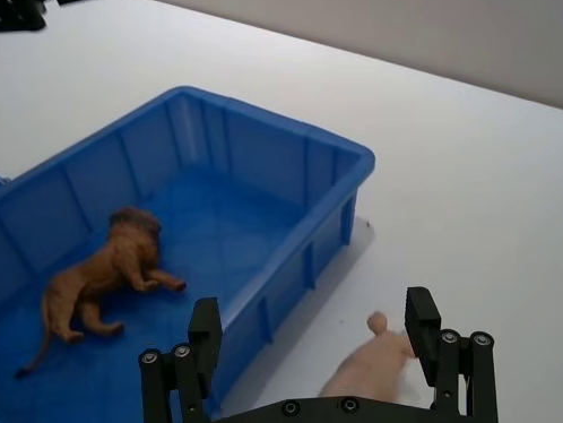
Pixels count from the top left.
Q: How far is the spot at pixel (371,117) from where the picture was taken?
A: Approximately 44.8 cm
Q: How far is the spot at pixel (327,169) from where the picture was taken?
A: Approximately 31.3 cm
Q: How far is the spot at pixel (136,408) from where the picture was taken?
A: Approximately 25.1 cm
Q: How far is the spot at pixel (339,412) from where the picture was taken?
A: Approximately 10.9 cm
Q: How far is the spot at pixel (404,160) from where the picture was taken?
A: Approximately 39.9 cm
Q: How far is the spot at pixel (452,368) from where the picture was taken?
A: Approximately 14.0 cm
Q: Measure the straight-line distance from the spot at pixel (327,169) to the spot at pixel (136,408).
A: Approximately 18.8 cm
